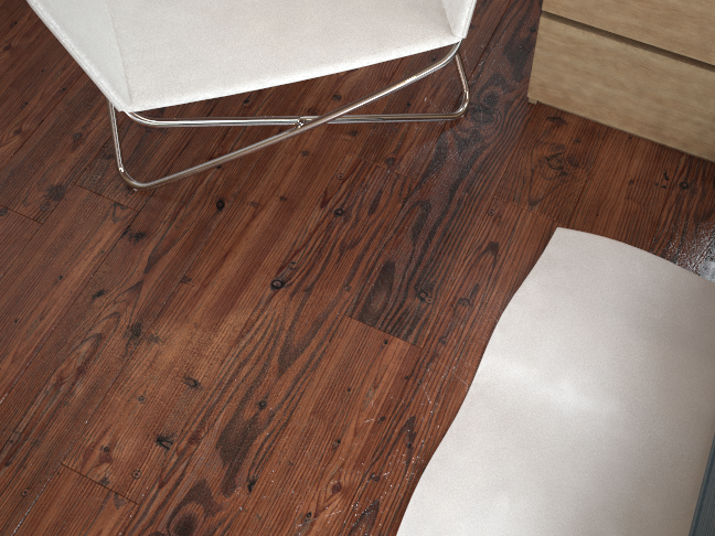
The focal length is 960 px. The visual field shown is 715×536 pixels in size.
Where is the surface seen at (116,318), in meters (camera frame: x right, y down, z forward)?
(-0.38, 0.07, 1.57)

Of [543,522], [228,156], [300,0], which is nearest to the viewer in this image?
[543,522]

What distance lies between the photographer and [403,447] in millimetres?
1456

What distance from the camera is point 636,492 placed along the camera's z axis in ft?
4.62

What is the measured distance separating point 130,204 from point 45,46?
42 centimetres

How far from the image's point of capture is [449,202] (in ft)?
5.39

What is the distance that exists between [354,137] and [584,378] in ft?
1.89

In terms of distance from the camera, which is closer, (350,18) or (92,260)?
(350,18)

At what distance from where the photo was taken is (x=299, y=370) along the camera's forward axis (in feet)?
4.97

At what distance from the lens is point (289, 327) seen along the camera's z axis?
1.55 meters

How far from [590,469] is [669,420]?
0.45 ft

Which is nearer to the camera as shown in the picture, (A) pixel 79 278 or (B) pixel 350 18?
(B) pixel 350 18

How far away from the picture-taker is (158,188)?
1.68m

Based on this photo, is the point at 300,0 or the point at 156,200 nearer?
the point at 300,0

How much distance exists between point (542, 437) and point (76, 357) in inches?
28.0

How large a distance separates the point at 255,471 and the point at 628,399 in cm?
55

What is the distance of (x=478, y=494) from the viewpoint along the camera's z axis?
55.1 inches

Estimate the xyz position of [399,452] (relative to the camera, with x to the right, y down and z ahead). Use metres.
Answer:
(0.06, 0.26, 1.45)

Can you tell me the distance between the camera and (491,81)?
176 centimetres

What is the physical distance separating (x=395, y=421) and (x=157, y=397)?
36 cm

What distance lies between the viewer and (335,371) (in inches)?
59.6

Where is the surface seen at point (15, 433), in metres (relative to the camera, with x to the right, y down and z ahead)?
(-0.50, 0.24, 1.49)

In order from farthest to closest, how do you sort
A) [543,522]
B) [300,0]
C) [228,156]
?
[228,156]
[300,0]
[543,522]
